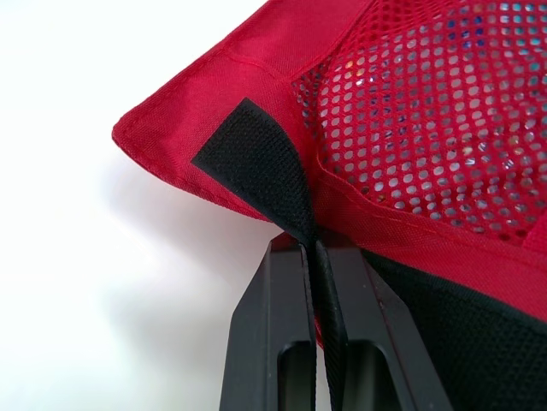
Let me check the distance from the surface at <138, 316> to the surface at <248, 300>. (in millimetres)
About 61 millimetres

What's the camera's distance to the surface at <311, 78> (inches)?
About 4.5 inches

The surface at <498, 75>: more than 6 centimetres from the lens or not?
Yes

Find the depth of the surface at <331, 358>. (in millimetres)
About 69 millimetres

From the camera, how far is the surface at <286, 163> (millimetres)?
About 91 millimetres

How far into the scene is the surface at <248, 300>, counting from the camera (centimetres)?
About 6.6 centimetres

